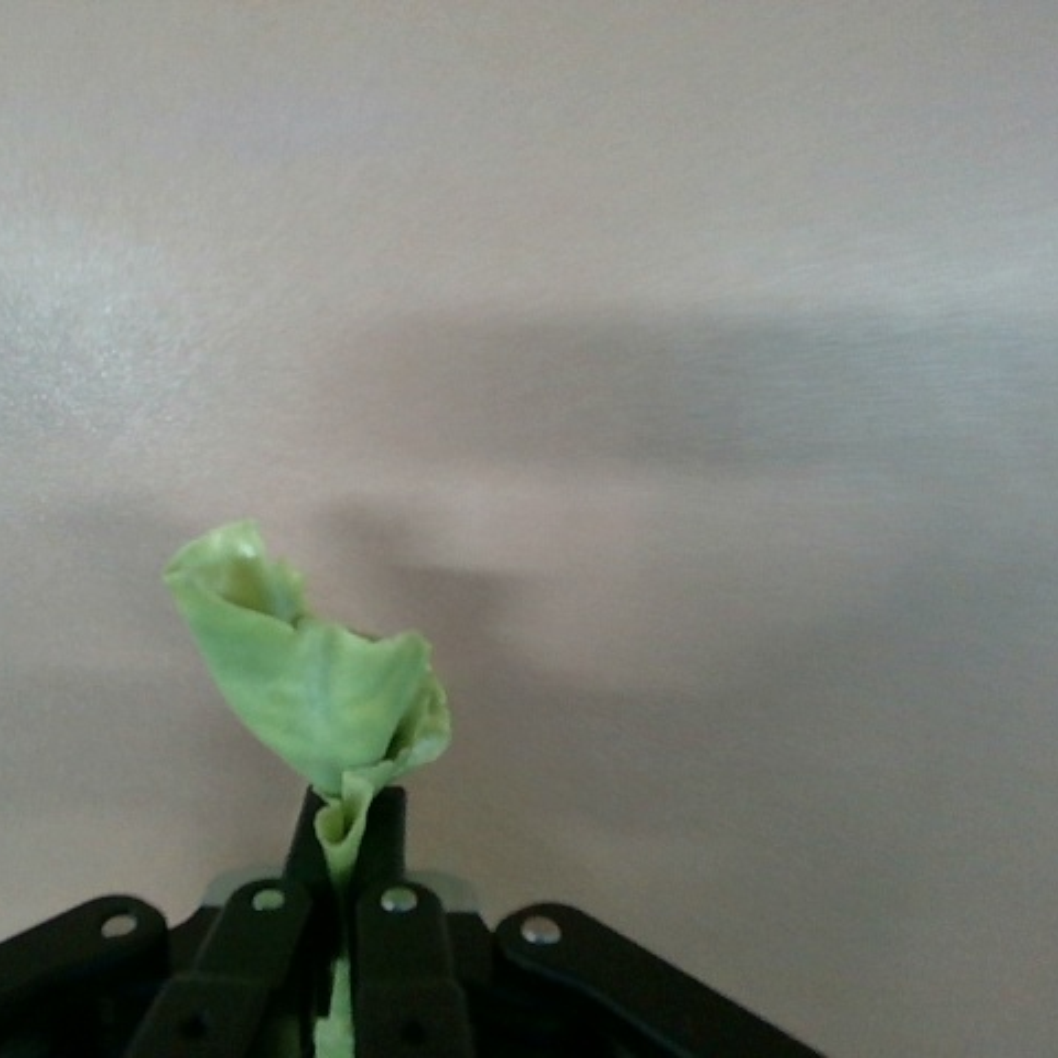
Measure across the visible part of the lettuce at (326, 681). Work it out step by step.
True size ≈ 3.1 cm
Edges: (249, 727), (409, 633)
Size in pixels = √((409 − 249)² + (727 − 633)²) = 186 px
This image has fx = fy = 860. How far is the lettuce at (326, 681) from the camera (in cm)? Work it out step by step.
Distance from the camera = focal length × true size / size in pixels = 860 × 3.1 / 186 = 14.3 cm
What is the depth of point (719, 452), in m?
0.184
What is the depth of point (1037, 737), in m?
0.198
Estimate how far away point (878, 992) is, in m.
0.212
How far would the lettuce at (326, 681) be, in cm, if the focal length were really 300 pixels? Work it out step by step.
Distance from the camera = focal length × true size / size in pixels = 300 × 3.1 / 186 = 5.0 cm
